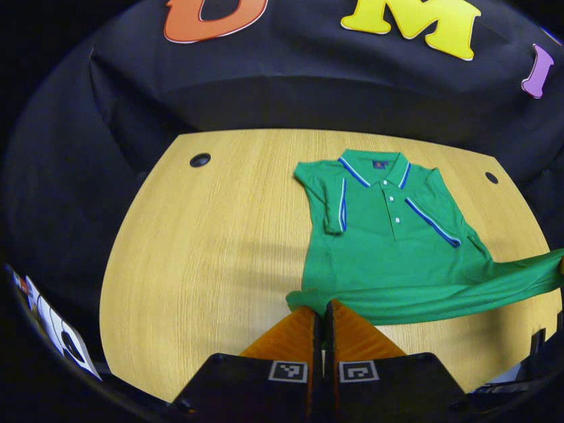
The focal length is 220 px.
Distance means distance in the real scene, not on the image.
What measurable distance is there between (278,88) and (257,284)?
470 mm

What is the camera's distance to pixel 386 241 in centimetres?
31.6

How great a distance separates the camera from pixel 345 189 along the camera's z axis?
397mm

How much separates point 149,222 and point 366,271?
422 millimetres

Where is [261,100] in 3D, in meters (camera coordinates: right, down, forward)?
(-0.065, -0.309, 0.472)

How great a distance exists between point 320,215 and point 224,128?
0.409m

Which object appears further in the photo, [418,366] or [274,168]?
[274,168]

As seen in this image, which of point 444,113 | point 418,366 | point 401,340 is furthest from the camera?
point 444,113

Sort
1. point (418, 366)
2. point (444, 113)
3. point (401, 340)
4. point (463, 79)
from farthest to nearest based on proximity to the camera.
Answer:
point (444, 113), point (463, 79), point (401, 340), point (418, 366)

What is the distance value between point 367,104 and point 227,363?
57.3cm

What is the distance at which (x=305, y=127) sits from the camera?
541 millimetres

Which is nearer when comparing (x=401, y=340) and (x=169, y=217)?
(x=401, y=340)

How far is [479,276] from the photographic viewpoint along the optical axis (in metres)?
0.234

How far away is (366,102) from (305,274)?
1.511ft

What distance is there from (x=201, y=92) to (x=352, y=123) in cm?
40.6

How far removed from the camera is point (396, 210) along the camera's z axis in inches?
14.17

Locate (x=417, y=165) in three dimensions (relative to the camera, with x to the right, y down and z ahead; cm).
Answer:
(32.3, -13.3, 43.8)

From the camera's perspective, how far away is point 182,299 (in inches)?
11.03

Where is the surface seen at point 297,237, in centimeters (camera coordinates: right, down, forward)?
(2.4, 4.8, 34.4)

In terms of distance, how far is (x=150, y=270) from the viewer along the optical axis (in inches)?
12.53

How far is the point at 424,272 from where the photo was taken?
271mm

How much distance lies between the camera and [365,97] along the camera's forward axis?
0.424 meters

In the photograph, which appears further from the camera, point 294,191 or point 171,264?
point 294,191
